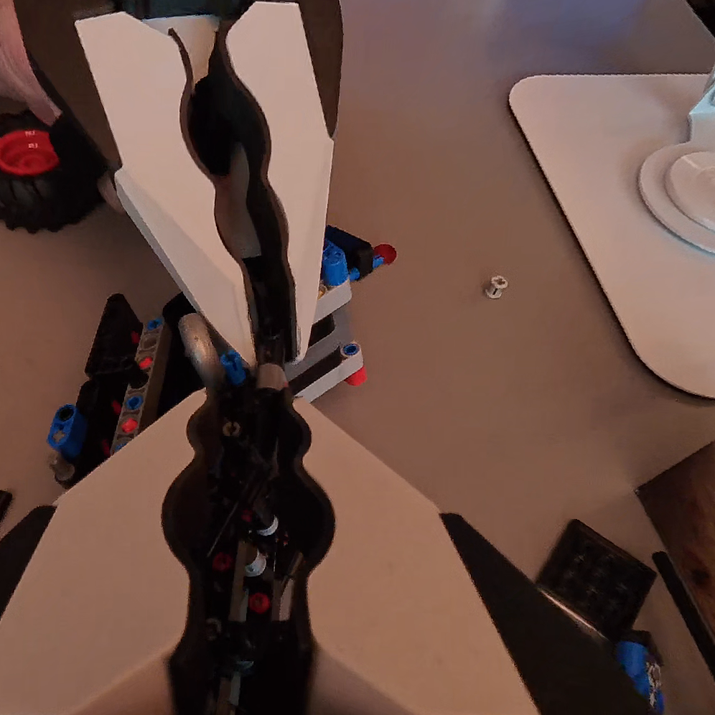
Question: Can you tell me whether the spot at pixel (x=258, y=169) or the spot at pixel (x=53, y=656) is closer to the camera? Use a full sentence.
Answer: Comparing how far the spot at pixel (x=258, y=169) and the spot at pixel (x=53, y=656) are from the camera, the nearer is the spot at pixel (x=53, y=656).

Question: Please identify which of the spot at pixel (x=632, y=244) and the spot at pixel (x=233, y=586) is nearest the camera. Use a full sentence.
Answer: Of the spot at pixel (x=233, y=586) and the spot at pixel (x=632, y=244), the one nearer the lens is the spot at pixel (x=233, y=586).

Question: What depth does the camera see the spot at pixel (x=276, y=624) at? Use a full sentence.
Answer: From the lens, the spot at pixel (x=276, y=624) is about 12.2 cm away.

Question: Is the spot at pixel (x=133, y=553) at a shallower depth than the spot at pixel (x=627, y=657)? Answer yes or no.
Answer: Yes.

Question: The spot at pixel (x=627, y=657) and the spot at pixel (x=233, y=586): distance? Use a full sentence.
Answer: distance from the spot at pixel (x=627, y=657) to the spot at pixel (x=233, y=586) is roughly 13.2 cm

